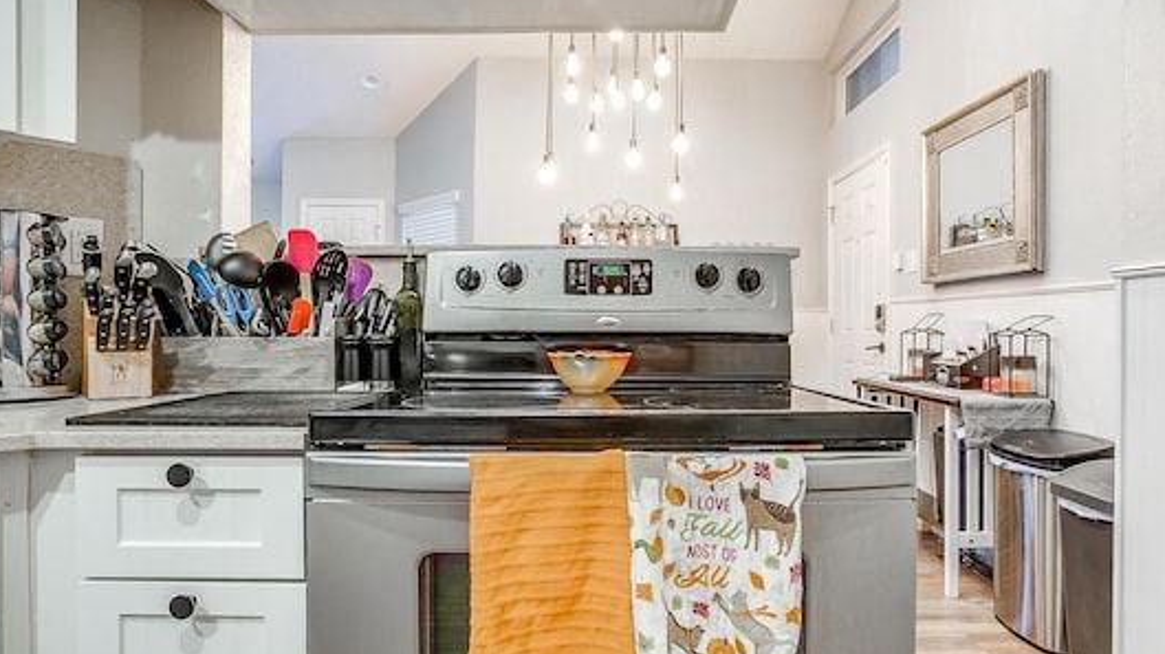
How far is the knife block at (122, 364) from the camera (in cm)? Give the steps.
Edge pixels: (89, 312), (90, 400)
Physical size ≈ 16.9 cm
Size in the image = √((90 − 89)² + (400 − 312)²) = 88 px
Focal length ≈ 800 px
Depth = focal length × physical size ÷ size in the image = 800 × 16.9 ÷ 88 = 153.6 cm
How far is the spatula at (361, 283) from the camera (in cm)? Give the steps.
Edge pixels: (359, 257), (353, 304)
Physical size ≈ 10.6 cm
Size in the image = √((359 − 353)² + (304 − 257)²) = 47 px
Depth = focal length × physical size ÷ size in the image = 800 × 10.6 ÷ 47 = 180.4 cm
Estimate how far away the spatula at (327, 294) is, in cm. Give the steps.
Edge pixels: (333, 244), (319, 334)
Physical size ≈ 19.6 cm
Size in the image = √((333 − 319)² + (334 − 244)²) = 91 px
Depth = focal length × physical size ÷ size in the image = 800 × 19.6 ÷ 91 = 172.3 cm
